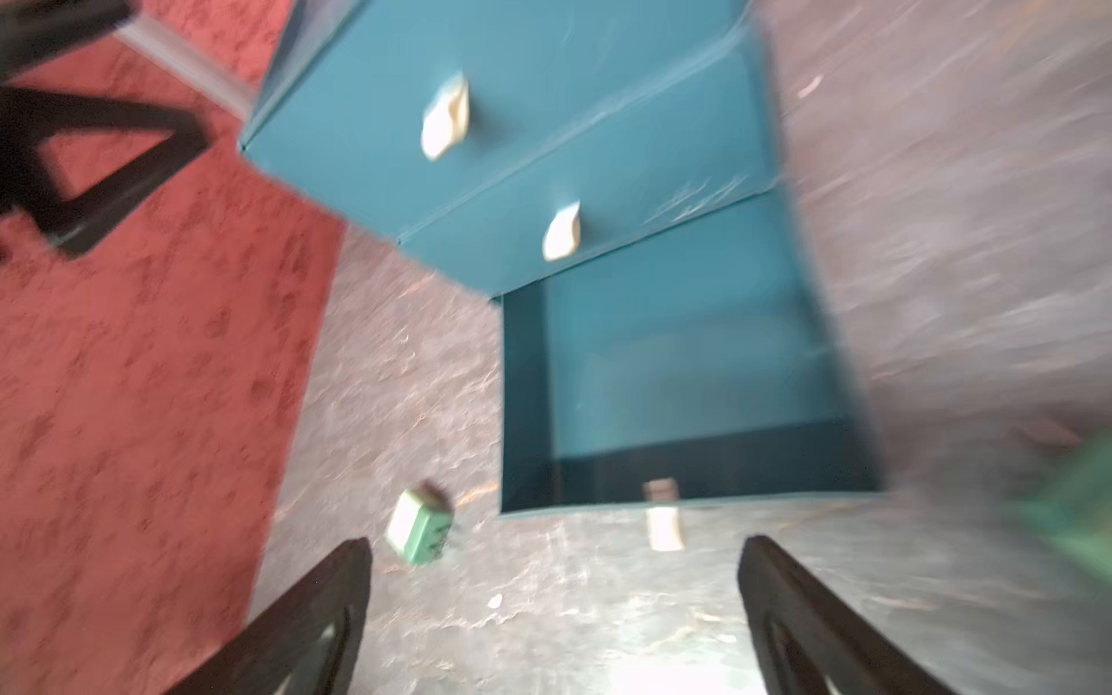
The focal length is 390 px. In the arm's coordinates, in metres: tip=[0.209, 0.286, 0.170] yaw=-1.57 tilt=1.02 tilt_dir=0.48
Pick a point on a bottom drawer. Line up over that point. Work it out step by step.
Bottom drawer: pixel (673, 370)
Going straight down, the gripper lands at: (724, 539)
Offset right in the image ≈ -0.016 m
Offset up in the image ≈ 0.092 m
Image right, in the arm's axes = (cos(yaw), sin(yaw)) = (cos(-1.57), sin(-1.57)) = (0.001, -1.000)
Image up, in the arm's axes = (-sin(yaw), cos(yaw)) = (1.000, 0.001)
Move = offset right · image right + offset up · image up = -0.016 · (0.001, -1.000) + 0.092 · (1.000, 0.001) = (0.092, 0.016) m
New position = tip + move = (0.209, 0.286) + (0.092, 0.016) = (0.301, 0.302) m
Distance to move = √(0.092² + 0.016²) = 0.093 m
Lined up to begin with (within 0.02 m)? 0.093 ≥ 0.02, so no
